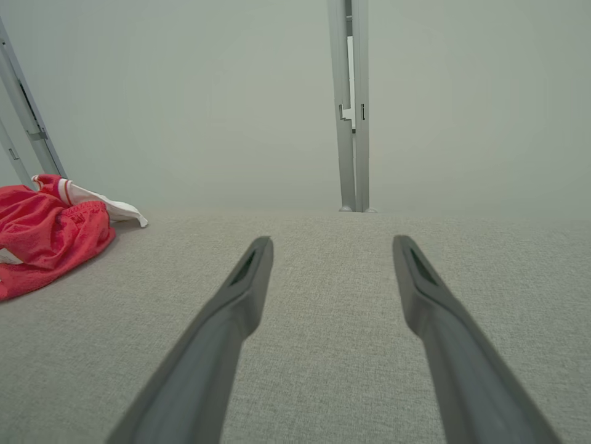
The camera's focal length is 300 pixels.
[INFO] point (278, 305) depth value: 305 mm.
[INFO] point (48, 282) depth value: 407 mm.
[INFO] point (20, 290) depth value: 391 mm.
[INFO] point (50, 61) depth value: 931 mm.
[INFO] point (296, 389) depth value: 228 mm.
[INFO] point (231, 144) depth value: 857 mm.
